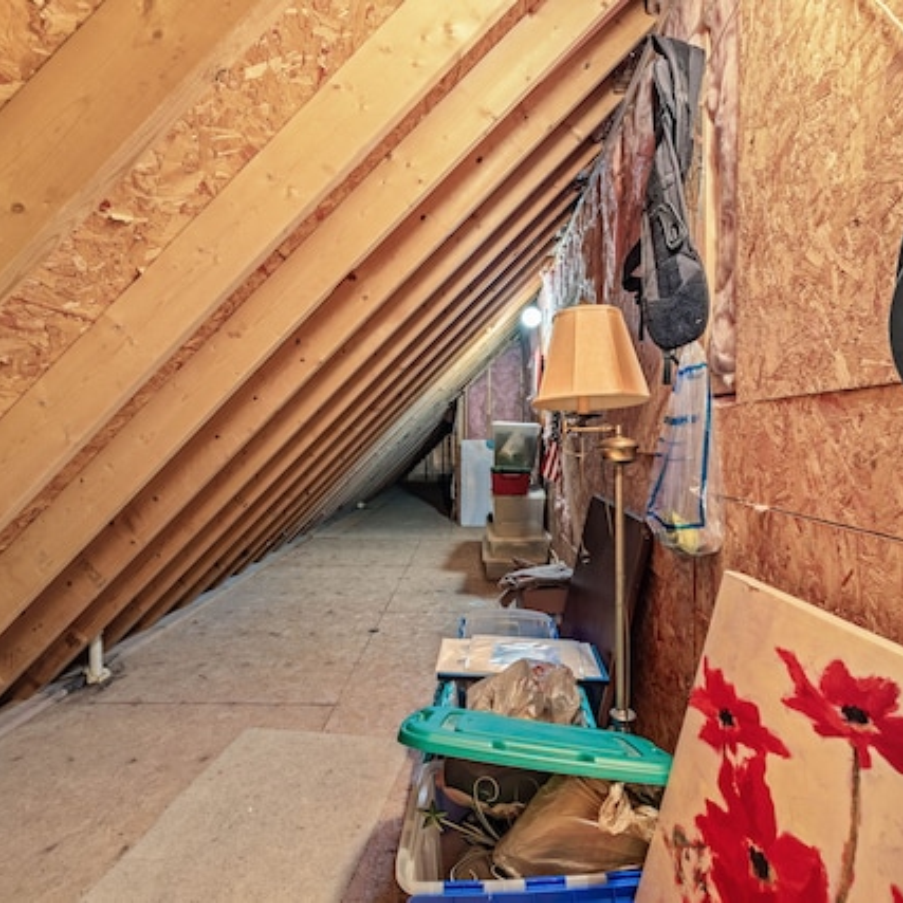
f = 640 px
Can you estimate how long the plastic bag at x=688, y=466 is (m)? Leave out the unit.
Answer: 0.56
How far apart, point to point, are the white plastic storage bin at x=508, y=622 and the table lamp at x=586, y=394 (m)? Leave out the unit.
Answer: 1.15
Which is further into the scene, the table lamp or the white plastic storage bin at x=508, y=622?
Answer: white plastic storage bin
What's the distance from my viewpoint to the plastic bag at x=688, y=466 (m)? Leave out the unit.
Answer: 1.72
